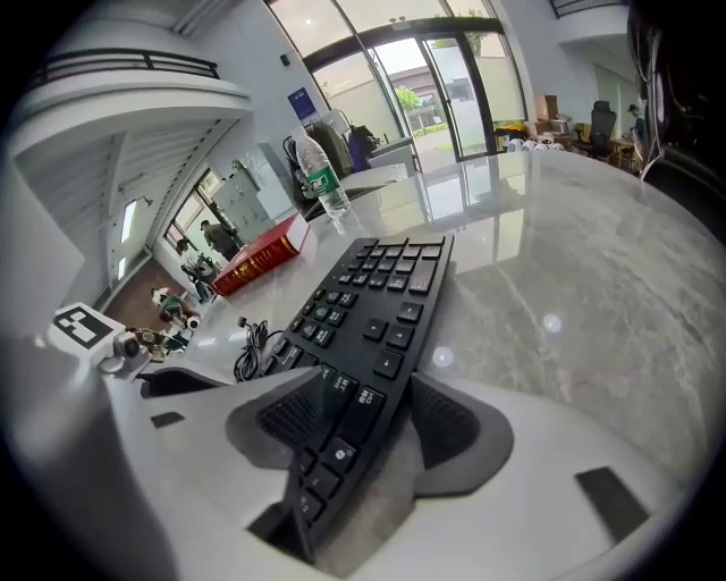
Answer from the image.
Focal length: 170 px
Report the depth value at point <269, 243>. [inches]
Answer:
From where the picture was taken, point <269, 243> is about 12.7 inches away.
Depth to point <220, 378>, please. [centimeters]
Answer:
Looking through the camera, point <220, 378> is about 17.8 centimeters away.
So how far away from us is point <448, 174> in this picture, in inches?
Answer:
Point <448, 174> sits 14.2 inches from the camera.
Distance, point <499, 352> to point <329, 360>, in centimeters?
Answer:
The straight-line distance between point <499, 352> and point <329, 360> is 12.1 centimeters.
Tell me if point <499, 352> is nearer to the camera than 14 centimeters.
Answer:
yes
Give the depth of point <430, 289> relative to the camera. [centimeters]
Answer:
Along the camera's viewing axis, point <430, 289> is 12.8 centimeters out.
